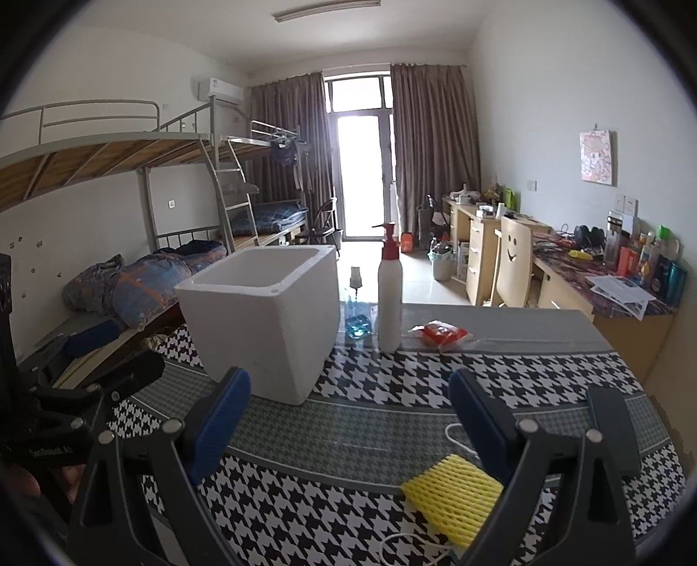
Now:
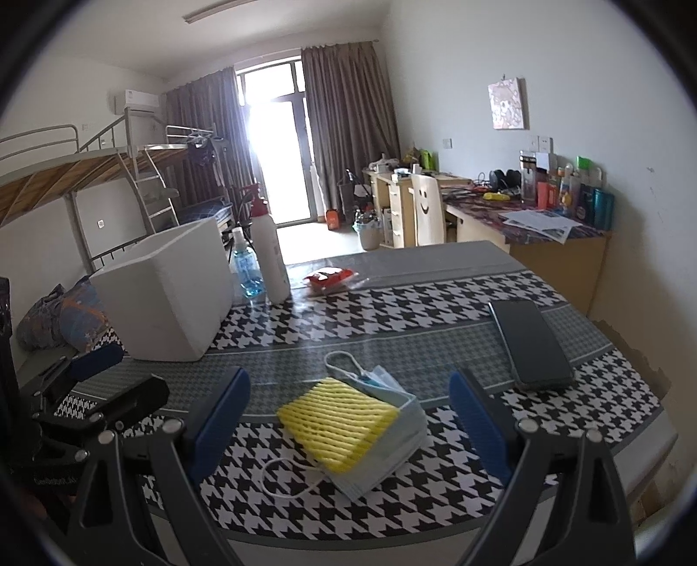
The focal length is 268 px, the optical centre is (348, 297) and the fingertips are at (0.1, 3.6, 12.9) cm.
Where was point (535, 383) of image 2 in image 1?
[614, 474]
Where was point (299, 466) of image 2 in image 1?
[420, 540]
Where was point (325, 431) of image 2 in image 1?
[462, 516]
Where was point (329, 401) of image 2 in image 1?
[461, 483]
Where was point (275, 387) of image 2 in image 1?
[395, 455]
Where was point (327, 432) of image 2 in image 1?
[464, 517]
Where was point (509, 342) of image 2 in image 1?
[600, 431]
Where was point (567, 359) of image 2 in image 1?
[638, 451]
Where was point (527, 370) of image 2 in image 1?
[611, 461]
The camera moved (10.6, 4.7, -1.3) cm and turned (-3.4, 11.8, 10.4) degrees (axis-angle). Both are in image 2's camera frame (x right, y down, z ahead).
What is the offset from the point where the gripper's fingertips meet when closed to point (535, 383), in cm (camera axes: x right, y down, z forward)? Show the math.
Same point in image 1: (614, 474)
Lens distortion: too large to triangulate
Depth ≈ 20.8 cm
Right of the camera ≈ 18.5 cm
Down from the camera ≈ 8.6 cm
Offset = (right, down, depth) − fingertips = (18.5, 8.6, 20.8) − (0.1, 3.6, 12.9) = (18.4, 5.0, 7.9) cm
Would the fingertips close on that exact spot? no
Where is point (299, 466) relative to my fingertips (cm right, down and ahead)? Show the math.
Same point in image 1: (420, 540)
Lens distortion: too large to triangulate
Depth ≈ 17.9 cm
Right of the camera ≈ -3.9 cm
Down from the camera ≈ 13.5 cm
Offset = (right, down, depth) − fingertips = (-3.9, 13.5, 17.9) − (0.1, 3.6, 12.9) = (-4.0, 9.9, 5.0) cm
Would the fingertips close on that exact spot? no
